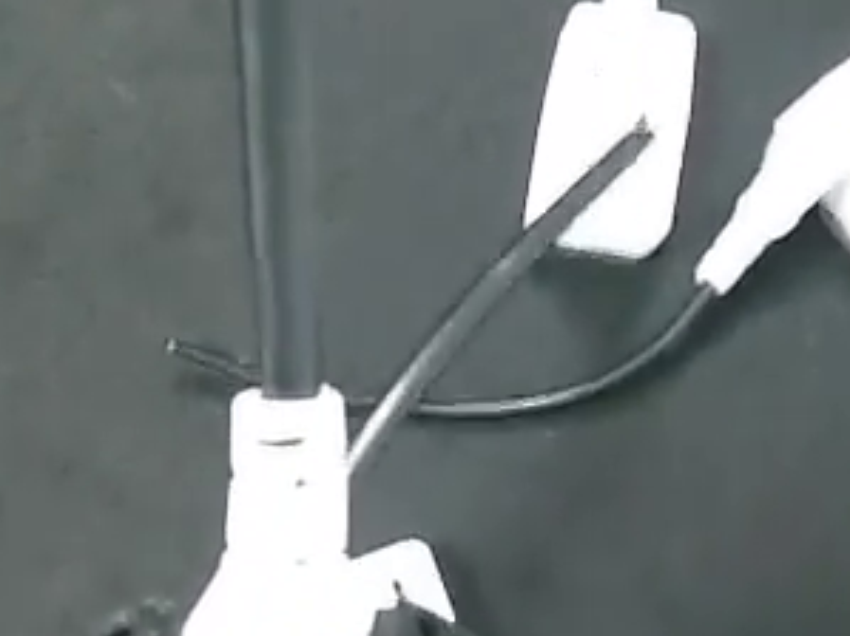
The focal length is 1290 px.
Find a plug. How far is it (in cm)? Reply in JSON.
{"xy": [626, 52], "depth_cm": 27.3}
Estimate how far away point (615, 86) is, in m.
0.270
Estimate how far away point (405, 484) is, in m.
0.285
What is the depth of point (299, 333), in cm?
12.7
